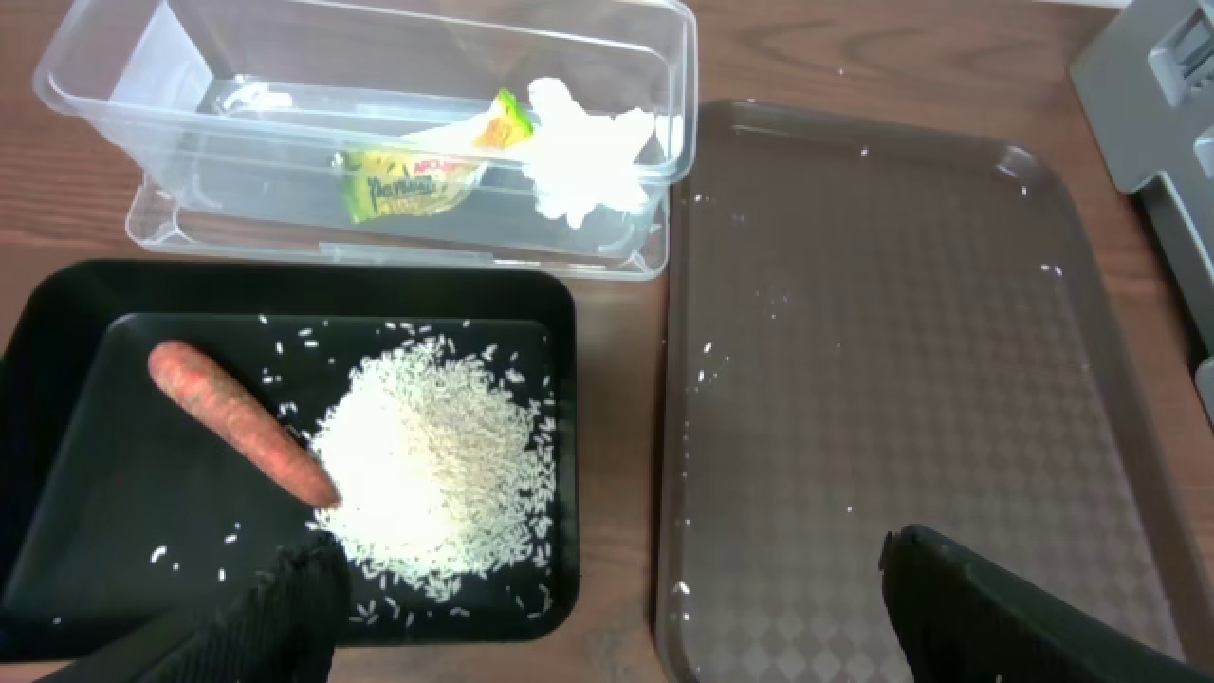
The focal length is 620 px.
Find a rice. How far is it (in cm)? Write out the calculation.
Pixel: (427, 456)
Endpoints: (391, 572), (473, 360)
Apparent size = √((473 − 391)² + (572 − 360)²) = 227 px
True size ≈ 11.9 cm
Distance = focal length × true size / apparent size = 620 × 11.9 / 227 = 32.5 cm
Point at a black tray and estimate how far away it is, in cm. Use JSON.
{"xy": [78, 473], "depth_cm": 30.5}
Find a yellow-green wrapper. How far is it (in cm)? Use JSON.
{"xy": [410, 181], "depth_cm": 33.1}
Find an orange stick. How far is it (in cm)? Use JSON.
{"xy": [239, 418], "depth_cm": 30.3}
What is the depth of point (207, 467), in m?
0.31
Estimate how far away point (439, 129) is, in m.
0.42
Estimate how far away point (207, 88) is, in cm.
40.6
